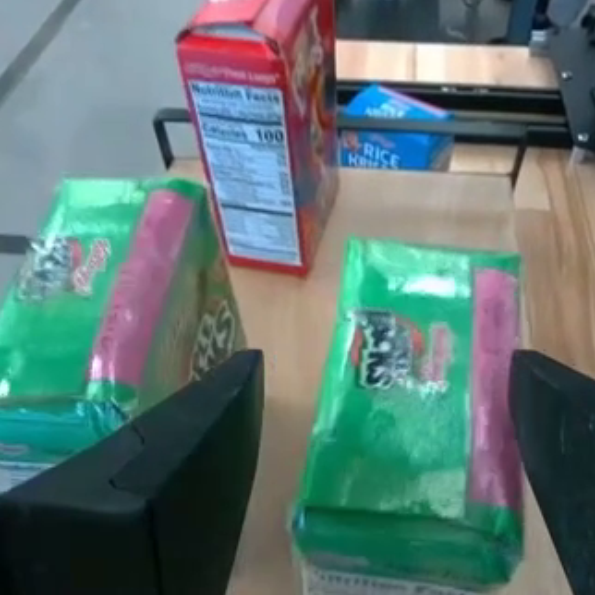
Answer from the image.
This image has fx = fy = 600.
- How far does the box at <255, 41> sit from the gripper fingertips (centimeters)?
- Around 14.3 cm to the box at <255, 41>.
